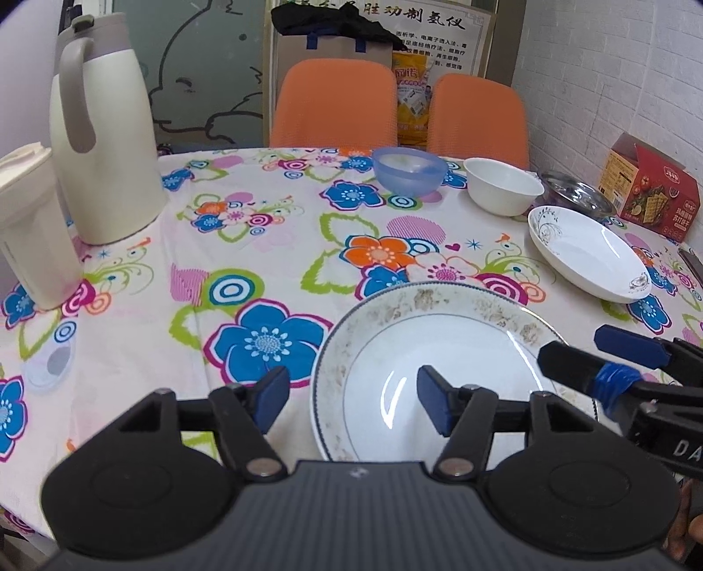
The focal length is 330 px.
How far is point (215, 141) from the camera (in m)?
1.349
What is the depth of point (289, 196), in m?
0.385
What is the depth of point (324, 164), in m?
0.468
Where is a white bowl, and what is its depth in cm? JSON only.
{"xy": [499, 193], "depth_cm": 36.3}
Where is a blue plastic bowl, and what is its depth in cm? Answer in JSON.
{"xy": [411, 173], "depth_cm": 36.3}
